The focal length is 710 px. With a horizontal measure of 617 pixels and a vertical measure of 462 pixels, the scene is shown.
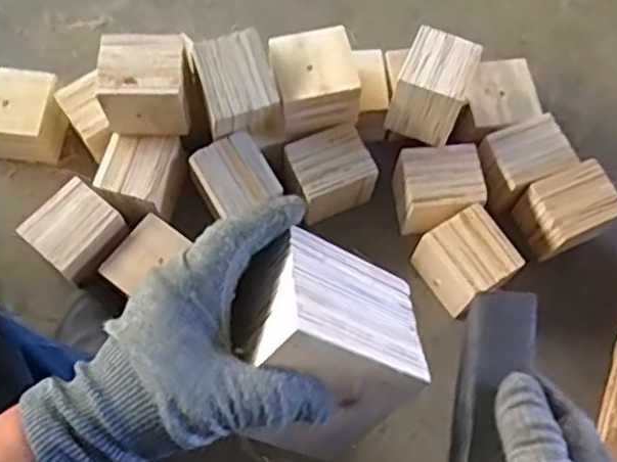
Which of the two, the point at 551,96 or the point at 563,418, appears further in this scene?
the point at 551,96

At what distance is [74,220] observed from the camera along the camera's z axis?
806mm

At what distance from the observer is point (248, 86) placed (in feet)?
2.59

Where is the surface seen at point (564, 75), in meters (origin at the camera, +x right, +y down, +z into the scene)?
(0.369, -0.225, 1.014)

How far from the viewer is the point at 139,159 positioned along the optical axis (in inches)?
33.09

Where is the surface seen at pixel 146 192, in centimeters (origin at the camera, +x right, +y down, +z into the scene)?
(-18.9, -4.5, 82.7)

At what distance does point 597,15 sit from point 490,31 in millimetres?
169

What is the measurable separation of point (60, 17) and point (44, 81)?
0.18 m

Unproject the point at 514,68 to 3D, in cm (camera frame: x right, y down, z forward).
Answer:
(26.9, -21.2, 92.0)

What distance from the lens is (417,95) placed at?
0.80 meters

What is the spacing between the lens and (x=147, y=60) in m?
0.79

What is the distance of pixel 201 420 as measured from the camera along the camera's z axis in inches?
13.40

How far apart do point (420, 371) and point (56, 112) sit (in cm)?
69.7

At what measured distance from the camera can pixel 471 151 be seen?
0.86 meters

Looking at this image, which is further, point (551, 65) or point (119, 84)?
point (551, 65)

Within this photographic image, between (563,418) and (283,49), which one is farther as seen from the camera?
(283,49)

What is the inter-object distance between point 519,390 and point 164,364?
18.7 centimetres

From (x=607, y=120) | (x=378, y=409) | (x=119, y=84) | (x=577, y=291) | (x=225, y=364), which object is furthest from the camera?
(x=607, y=120)

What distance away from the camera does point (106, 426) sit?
344 millimetres

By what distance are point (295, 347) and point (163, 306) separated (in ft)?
0.23

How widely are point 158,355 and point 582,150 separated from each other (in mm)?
788

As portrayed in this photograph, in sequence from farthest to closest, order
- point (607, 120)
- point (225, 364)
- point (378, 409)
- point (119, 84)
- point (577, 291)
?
point (607, 120)
point (577, 291)
point (119, 84)
point (378, 409)
point (225, 364)

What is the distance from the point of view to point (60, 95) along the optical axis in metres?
0.88
